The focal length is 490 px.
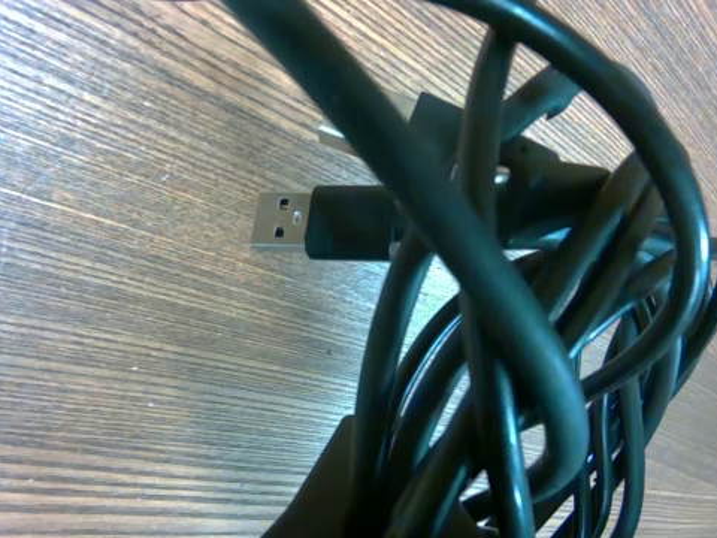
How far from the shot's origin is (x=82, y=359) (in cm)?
15.1

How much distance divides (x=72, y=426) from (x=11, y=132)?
0.296 feet

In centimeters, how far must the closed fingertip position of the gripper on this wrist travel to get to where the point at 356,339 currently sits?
10.0

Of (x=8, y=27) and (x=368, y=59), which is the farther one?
(x=368, y=59)

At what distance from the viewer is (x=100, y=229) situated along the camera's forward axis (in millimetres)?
141

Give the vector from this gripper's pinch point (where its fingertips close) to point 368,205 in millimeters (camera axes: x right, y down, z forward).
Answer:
(-1, -50, 24)

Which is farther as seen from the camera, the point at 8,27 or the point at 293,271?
the point at 293,271

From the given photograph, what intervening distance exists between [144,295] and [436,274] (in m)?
0.11

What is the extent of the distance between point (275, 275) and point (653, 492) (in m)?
0.38

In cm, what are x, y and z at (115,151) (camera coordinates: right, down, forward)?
(-6.7, -3.2, 13.6)

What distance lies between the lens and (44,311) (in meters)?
0.14

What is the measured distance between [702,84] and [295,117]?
0.22 metres

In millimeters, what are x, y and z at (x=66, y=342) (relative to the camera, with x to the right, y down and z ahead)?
(-87, 22, 147)

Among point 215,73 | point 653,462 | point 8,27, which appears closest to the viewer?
point 8,27

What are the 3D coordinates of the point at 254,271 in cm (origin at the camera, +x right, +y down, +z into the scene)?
(-3.5, 0.1, 16.6)

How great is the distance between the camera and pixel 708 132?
0.25 metres

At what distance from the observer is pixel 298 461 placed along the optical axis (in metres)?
0.20

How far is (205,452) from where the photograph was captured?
181 millimetres

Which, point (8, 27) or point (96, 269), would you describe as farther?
point (96, 269)

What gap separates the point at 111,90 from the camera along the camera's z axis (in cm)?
13.1

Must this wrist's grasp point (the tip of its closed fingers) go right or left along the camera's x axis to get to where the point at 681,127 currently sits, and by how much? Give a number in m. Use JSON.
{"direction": "right", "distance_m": 0.163}

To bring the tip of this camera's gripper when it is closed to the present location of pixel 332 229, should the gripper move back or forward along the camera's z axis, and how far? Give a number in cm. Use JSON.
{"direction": "forward", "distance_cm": 2.6}

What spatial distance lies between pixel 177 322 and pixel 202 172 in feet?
0.16

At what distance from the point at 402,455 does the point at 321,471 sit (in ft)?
0.04

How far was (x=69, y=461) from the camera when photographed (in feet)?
0.53

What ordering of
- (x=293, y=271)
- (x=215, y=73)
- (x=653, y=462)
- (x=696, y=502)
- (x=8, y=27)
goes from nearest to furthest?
(x=8, y=27) < (x=215, y=73) < (x=293, y=271) < (x=653, y=462) < (x=696, y=502)

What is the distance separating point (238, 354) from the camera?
0.568ft
